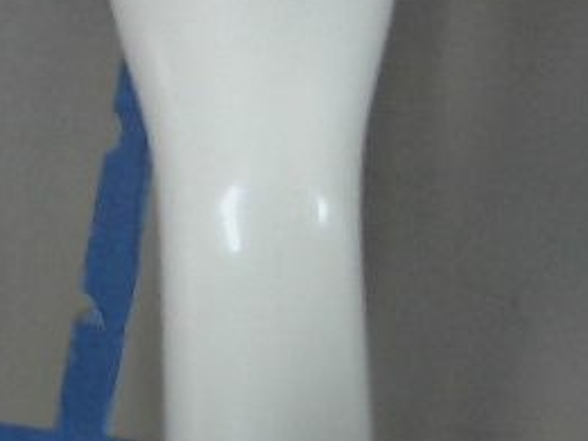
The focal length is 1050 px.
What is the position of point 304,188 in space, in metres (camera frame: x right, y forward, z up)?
(0.001, 0.130, 0.004)

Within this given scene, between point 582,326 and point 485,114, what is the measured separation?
4.7 cm

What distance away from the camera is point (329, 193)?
5.20 inches

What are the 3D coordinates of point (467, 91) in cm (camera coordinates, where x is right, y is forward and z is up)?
(3.0, 18.8, 2.3)

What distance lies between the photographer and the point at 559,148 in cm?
19.4

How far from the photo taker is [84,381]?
0.627 ft

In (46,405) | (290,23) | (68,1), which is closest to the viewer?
(290,23)

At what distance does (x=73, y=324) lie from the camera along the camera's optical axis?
0.188m

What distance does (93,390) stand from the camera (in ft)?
0.630

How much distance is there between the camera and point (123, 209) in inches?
7.19

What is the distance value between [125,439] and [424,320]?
0.199 ft

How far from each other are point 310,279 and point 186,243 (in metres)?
0.016

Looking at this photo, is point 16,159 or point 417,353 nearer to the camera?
point 16,159

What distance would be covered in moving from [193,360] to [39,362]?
0.211 feet

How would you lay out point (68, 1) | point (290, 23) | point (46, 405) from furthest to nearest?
1. point (46, 405)
2. point (68, 1)
3. point (290, 23)

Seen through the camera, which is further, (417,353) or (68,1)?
(417,353)

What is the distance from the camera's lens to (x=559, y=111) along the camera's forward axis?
19.2 cm

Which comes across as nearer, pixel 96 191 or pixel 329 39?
pixel 329 39

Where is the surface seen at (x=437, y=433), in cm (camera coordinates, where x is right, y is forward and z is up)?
(2.8, 20.7, -4.1)

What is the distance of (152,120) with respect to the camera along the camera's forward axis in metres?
0.132

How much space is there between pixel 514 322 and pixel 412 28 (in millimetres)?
60

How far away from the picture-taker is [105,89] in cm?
17.6

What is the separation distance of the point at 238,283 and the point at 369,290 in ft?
0.226
